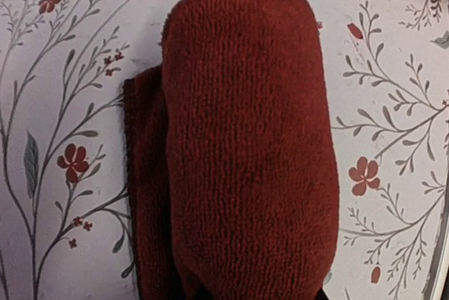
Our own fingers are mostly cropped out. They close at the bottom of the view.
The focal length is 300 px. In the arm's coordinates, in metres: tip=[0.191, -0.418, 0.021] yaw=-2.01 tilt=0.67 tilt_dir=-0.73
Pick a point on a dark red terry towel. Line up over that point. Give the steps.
Dark red terry towel: at (245, 149)
Where the gripper would land: (260, 291)
Offset right in the image ≈ -0.009 m
Offset up in the image ≈ 0.045 m
Image right, in the arm's axes = (cos(yaw), sin(yaw)) = (cos(-2.01), sin(-2.01)) = (-0.425, -0.905)
Image up, in the arm's axes = (-sin(yaw), cos(yaw)) = (0.905, -0.425)
Move = offset right * image right + offset up * image up = -0.009 * (-0.425, -0.905) + 0.045 * (0.905, -0.425) = (0.045, -0.011) m
Target = tip + move = (0.191, -0.418) + (0.045, -0.011) = (0.236, -0.429) m
Length of the move = sqrt(0.045^2 + (-0.011)^2) = 0.046 m
Lined up already (within 0.02 m)? 0.046 >= 0.02, so no
